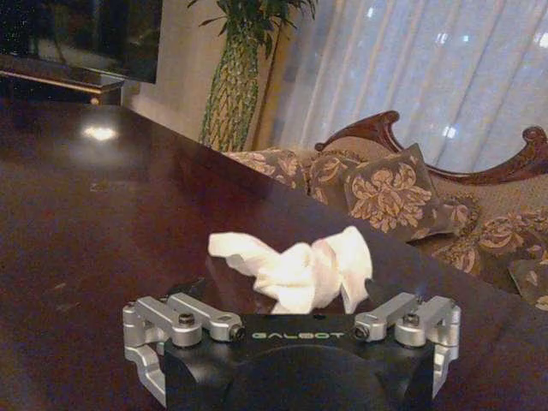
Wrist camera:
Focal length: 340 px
the surface at (x=166, y=202) camera distance: 1.2 feet
depth at the surface at (x=211, y=128): 7.3 feet
camera distance the surface at (x=323, y=73) minus the surface at (x=438, y=35): 1.6 feet
farther item, the surface at (x=214, y=14) vs the surface at (x=395, y=22): the surface at (x=214, y=14)
the surface at (x=464, y=44) depth from viewpoint: 6.3 feet
dist the surface at (x=438, y=35) to the surface at (x=214, y=14): 5.5 feet
